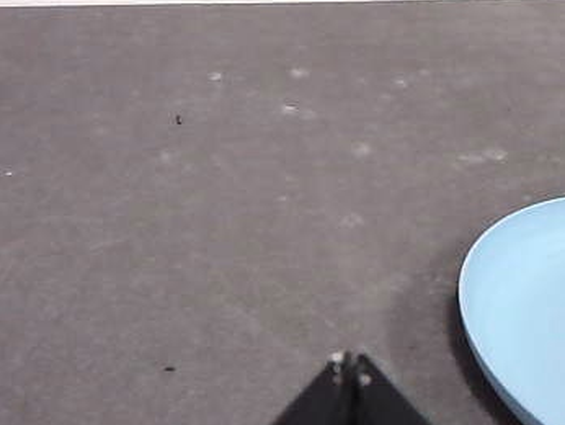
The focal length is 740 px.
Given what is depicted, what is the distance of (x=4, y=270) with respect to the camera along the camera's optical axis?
1.204 feet

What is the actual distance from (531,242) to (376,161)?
0.135m

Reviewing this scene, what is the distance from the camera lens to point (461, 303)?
0.993ft

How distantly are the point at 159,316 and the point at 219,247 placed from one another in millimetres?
59

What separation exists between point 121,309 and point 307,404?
0.244 meters

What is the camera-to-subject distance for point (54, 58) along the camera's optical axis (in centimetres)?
62.3

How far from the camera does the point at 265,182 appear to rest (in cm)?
44.2

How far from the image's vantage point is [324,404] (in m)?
0.108

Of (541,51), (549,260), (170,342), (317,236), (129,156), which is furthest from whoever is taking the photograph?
(541,51)

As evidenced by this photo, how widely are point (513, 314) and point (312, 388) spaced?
232mm

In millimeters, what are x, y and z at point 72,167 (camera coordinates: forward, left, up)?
(458, 124, 27)

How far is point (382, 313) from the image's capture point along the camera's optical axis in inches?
13.17

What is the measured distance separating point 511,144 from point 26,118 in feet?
1.069

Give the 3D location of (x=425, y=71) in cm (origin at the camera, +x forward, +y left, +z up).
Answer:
(60.0, -11.6, 11.5)

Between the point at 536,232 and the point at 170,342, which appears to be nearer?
the point at 170,342

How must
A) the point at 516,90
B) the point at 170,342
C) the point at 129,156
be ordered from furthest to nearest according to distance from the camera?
the point at 516,90 → the point at 129,156 → the point at 170,342

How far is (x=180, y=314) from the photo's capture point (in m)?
0.336

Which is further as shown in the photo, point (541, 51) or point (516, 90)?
point (541, 51)

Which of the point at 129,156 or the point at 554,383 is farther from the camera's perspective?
the point at 129,156

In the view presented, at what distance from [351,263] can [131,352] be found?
11.6 cm

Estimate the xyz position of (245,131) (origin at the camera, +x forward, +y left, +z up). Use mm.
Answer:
(504, 24, 54)

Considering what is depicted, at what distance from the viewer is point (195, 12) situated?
0.735 metres

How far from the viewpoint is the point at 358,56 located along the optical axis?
63.0 cm
